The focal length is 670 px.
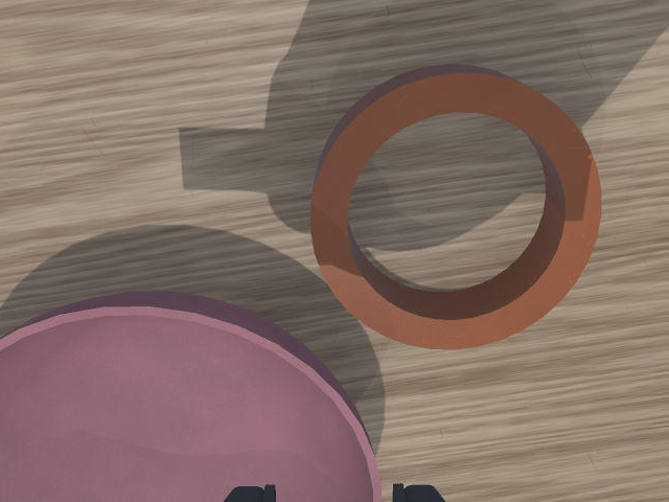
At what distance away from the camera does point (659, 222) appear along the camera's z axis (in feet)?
0.838

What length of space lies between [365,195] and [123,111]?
0.091 m

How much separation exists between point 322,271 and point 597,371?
132 millimetres

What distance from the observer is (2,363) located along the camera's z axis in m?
0.238

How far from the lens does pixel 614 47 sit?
0.759 ft

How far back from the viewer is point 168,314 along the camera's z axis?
0.676 ft

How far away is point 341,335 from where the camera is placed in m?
0.274

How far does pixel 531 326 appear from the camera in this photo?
27.3cm

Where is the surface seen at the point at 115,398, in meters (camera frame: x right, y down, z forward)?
(-0.090, 0.061, 0.281)

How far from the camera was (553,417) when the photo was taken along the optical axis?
0.290 meters

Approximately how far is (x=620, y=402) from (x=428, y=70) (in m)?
0.169

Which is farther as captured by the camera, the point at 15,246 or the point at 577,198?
the point at 15,246

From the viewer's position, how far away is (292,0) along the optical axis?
8.92 inches

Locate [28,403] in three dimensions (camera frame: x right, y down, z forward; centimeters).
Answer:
(-11.8, 5.9, 26.4)

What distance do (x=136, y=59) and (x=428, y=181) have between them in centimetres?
11.2

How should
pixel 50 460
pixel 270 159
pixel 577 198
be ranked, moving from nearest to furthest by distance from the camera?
pixel 577 198 < pixel 270 159 < pixel 50 460

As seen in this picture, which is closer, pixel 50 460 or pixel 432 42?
pixel 432 42
